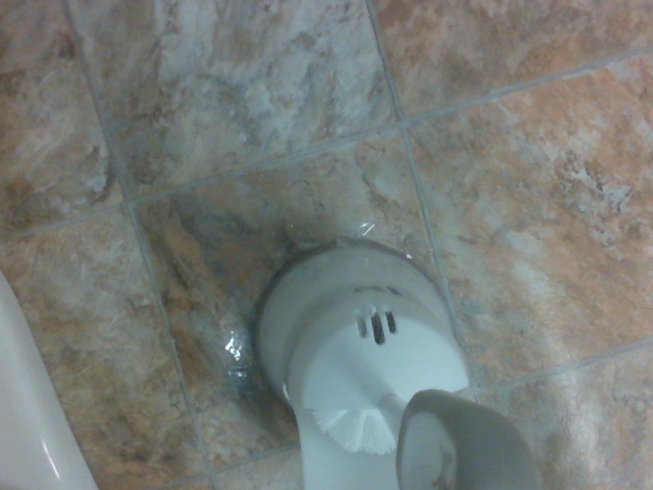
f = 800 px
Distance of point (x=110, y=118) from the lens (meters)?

0.551 metres from the camera.

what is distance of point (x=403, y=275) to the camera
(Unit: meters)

0.522 metres.

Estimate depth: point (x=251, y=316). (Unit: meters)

I'd say 0.565 metres.

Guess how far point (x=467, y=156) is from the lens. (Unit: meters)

0.564 metres from the camera.

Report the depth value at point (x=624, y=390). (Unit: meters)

I'd estimate 0.578 metres.

